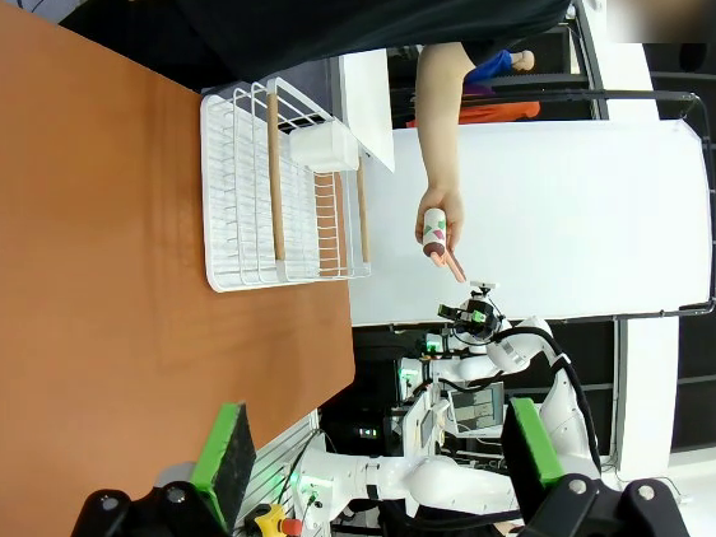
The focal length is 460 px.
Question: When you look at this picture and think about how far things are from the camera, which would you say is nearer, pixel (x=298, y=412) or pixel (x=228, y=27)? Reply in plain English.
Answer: Between pixel (x=298, y=412) and pixel (x=228, y=27), the lens is nearest to pixel (x=228, y=27).

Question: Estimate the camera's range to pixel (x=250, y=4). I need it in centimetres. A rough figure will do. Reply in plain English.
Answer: From where the picture was taken, pixel (x=250, y=4) is about 56 cm away.

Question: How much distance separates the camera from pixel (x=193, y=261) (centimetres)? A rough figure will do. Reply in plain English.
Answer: Looking through the camera, pixel (x=193, y=261) is about 63 cm away.

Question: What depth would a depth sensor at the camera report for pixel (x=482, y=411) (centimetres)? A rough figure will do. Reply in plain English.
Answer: In camera coordinates, pixel (x=482, y=411) has a depth of 291 cm.

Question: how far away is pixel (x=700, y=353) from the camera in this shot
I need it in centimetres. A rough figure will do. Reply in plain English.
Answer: Judging by eye, pixel (x=700, y=353) is 295 cm from the camera.

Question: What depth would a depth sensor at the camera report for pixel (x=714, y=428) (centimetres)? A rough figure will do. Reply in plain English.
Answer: From the viewpoint of this photo, pixel (x=714, y=428) is 289 cm away.

